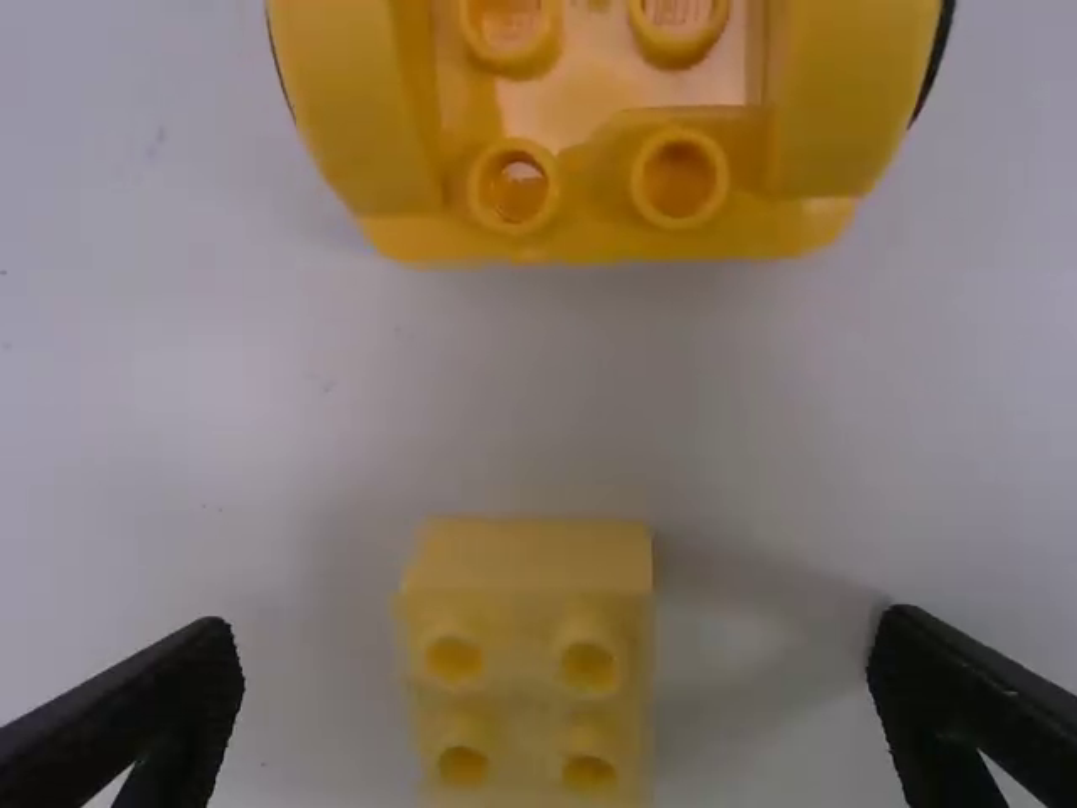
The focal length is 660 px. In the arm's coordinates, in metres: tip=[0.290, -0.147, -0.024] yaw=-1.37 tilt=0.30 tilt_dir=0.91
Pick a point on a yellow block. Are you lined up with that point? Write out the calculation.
Yellow block: pixel (525, 581)
Going straight down, the gripper lands at: (556, 648)
Error right in the image ≈ -0.002 m
Error up in the image ≈ 0.016 m
Image right, in the arm's axes = (cos(yaw), sin(yaw)) = (cos(-1.37), sin(-1.37)) = (0.199, -0.980)
Image up, in the arm's axes = (-sin(yaw), cos(yaw)) = (0.980, 0.199)
Move = error right · image right + error up · image up = -0.002 · (0.199, -0.980) + 0.016 · (0.980, 0.199) = (0.015, 0.005) m
Target = tip + move = (0.290, -0.147) + (0.015, 0.005) = (0.305, -0.142) m
Length of the move = √(0.015² + 0.005²) = 0.016 m
Lined up (within 0.02 m)? 0.016 < 0.02, so yes
